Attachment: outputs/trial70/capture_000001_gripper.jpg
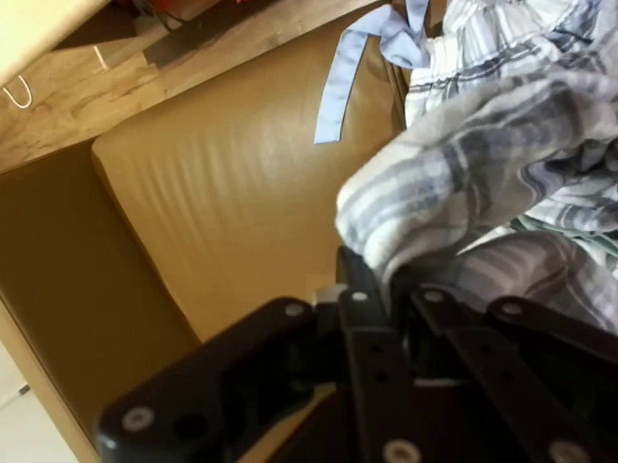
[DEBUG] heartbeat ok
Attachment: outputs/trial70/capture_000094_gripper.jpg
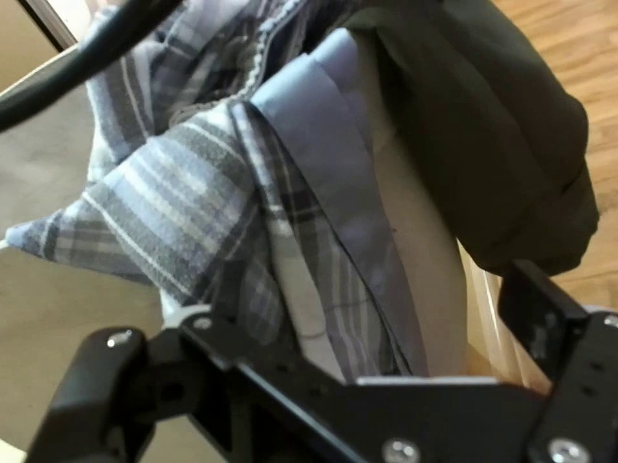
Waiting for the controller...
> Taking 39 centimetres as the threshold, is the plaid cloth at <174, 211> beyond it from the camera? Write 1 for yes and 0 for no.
0
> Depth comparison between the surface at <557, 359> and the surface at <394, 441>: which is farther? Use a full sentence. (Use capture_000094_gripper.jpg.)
Of the surface at <557, 359> and the surface at <394, 441>, the one with the larger depth is the surface at <557, 359>.
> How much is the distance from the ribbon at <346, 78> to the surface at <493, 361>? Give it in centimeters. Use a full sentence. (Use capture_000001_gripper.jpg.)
The vector from the ribbon at <346, 78> to the surface at <493, 361> has a length of 48.1 centimetres.
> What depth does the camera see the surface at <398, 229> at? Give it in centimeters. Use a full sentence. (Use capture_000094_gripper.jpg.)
From the lens, the surface at <398, 229> is about 26.5 centimetres away.
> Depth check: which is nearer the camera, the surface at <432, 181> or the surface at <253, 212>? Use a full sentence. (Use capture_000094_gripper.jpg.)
Of the two, the surface at <432, 181> and the surface at <253, 212>, the one nearest the camera is the surface at <253, 212>.
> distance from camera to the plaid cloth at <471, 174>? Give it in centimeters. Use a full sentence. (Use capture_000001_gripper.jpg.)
The estimated depth of the plaid cloth at <471, 174> from the camera is 15.5 centimetres.
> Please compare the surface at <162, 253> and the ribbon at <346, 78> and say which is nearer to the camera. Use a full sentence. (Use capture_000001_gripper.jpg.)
Out of the surface at <162, 253> and the ribbon at <346, 78>, closest to the camera is the ribbon at <346, 78>.
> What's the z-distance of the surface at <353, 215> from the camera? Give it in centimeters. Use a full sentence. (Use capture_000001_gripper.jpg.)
The photo places the surface at <353, 215> at a depth of 16.0 centimetres.
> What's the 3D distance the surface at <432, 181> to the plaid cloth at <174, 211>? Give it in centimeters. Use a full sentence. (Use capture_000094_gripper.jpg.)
In the real scene, the surface at <432, 181> and the plaid cloth at <174, 211> are separated by 15.8 centimetres, point to point.
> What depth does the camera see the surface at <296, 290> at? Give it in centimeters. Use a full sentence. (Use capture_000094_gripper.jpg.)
In camera coordinates, the surface at <296, 290> has a depth of 18.7 centimetres.
